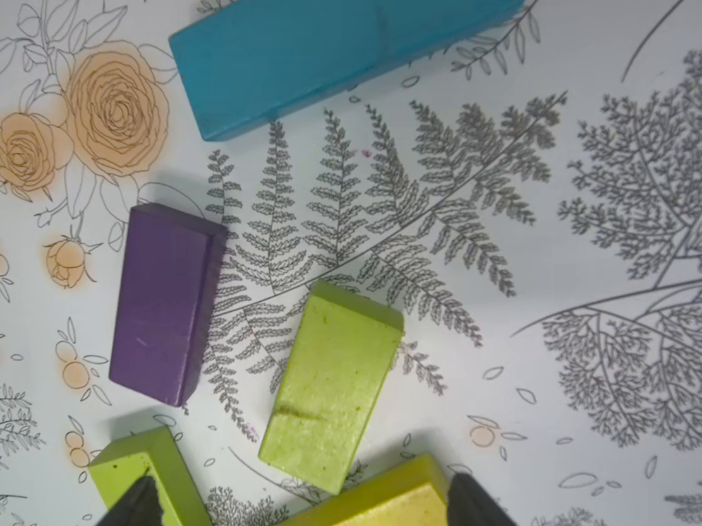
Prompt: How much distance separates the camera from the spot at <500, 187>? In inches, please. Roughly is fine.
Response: Roughly 5 inches.

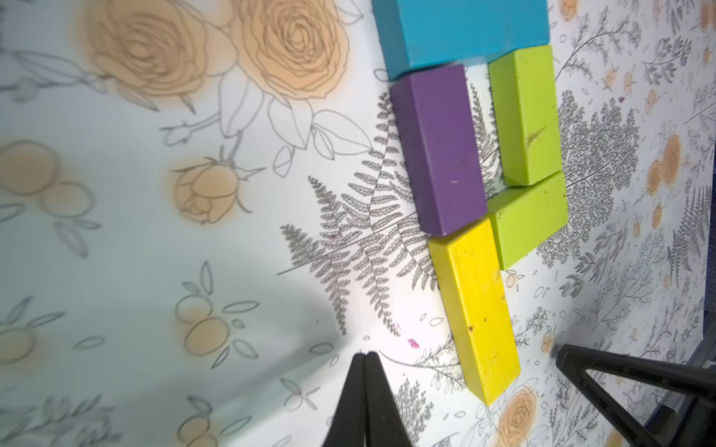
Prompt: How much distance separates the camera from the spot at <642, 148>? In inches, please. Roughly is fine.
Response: Roughly 8 inches.

